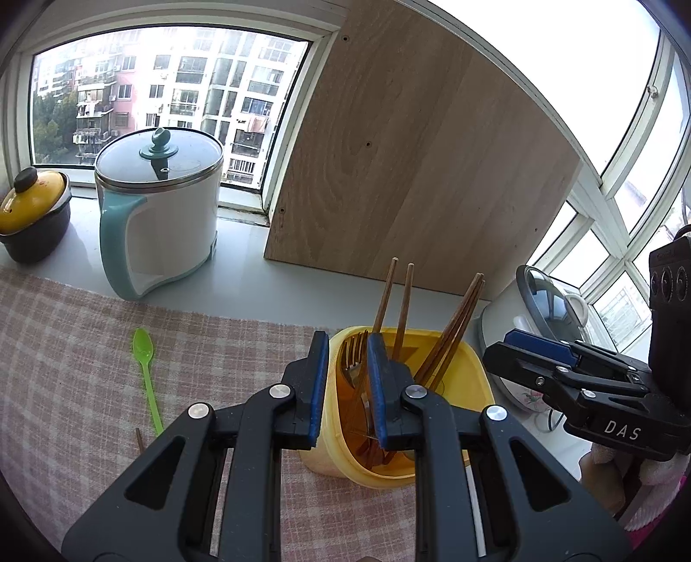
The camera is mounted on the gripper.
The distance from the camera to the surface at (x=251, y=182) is 44.6 cm.
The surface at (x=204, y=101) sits 31.8 cm from the camera.
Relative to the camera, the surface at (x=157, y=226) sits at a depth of 21.8 cm.
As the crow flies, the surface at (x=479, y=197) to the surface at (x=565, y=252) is 61.8 cm.
